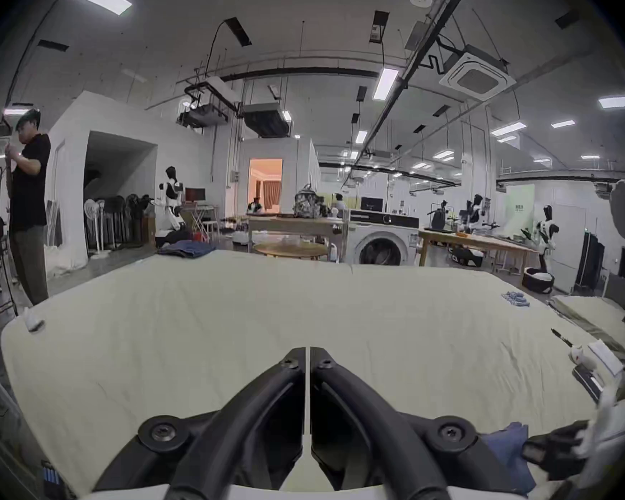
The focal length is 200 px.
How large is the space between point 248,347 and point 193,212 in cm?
480.8

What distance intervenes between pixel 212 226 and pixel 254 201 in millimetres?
1420

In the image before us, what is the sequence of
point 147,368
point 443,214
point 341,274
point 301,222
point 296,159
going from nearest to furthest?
1. point 147,368
2. point 341,274
3. point 301,222
4. point 443,214
5. point 296,159

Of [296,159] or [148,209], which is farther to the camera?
[296,159]

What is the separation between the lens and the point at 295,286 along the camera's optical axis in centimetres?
70.3

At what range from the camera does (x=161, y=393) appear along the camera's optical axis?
8.01 inches

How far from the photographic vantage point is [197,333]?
372 millimetres

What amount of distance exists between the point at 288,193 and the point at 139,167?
4.463 metres

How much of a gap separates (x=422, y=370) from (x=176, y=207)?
412.1cm

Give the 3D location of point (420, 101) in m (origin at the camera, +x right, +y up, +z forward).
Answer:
(3.958, 5.405, 5.501)

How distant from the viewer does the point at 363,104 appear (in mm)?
6649

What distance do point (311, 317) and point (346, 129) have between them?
369.94 inches

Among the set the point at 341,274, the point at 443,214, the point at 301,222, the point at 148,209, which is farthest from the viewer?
the point at 148,209

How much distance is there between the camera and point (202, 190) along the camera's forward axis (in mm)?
5152

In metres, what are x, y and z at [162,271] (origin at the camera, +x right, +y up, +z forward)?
(-0.592, -0.079, 0.662)

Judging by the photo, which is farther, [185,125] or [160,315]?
[185,125]

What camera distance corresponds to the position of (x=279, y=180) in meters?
6.565

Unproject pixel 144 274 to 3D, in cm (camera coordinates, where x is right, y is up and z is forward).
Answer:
(-63.4, -8.9, 60.1)

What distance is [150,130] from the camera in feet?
10.355

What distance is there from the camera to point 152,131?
3222mm

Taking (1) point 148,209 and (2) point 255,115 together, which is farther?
(2) point 255,115

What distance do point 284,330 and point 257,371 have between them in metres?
0.140

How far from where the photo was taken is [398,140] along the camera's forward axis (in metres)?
7.957
